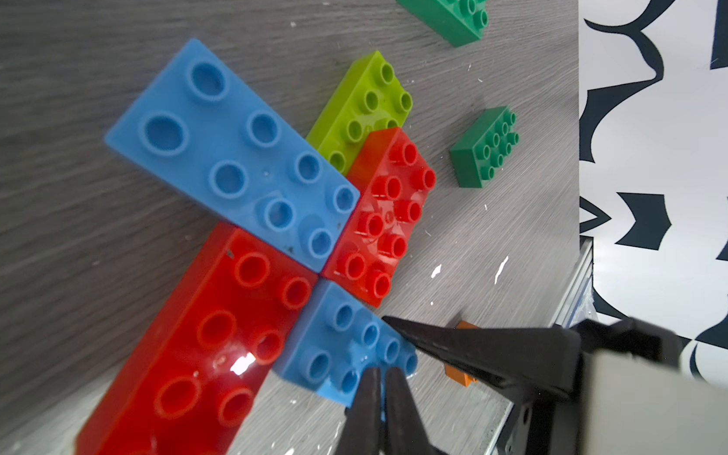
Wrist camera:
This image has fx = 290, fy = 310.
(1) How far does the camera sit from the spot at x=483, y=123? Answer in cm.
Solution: 22.0 centimeters.
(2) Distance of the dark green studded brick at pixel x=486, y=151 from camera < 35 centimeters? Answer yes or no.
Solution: Yes.
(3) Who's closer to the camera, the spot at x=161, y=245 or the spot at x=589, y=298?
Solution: The spot at x=161, y=245.
